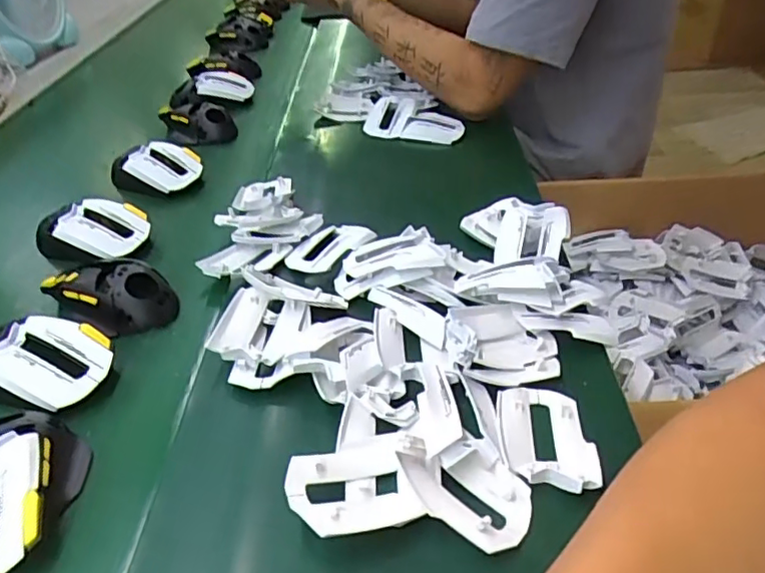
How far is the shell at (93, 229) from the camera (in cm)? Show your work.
Edge pixels: (35, 235), (151, 222)
Actual size ≈ 11.0 cm
Apparent size = √((151 − 35)² + (235 − 222)²) = 117 px
Focal length ≈ 590 px
Depth = focal length × actual size ÷ apparent size = 590 × 11.0 ÷ 117 = 55.5 cm
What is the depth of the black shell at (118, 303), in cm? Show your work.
Edge pixels: (40, 286), (179, 311)
Actual size ≈ 11.7 cm
Apparent size = √((179 − 40)² + (311 − 286)²) = 141 px
Depth = focal length × actual size ÷ apparent size = 590 × 11.7 ÷ 141 = 49.0 cm
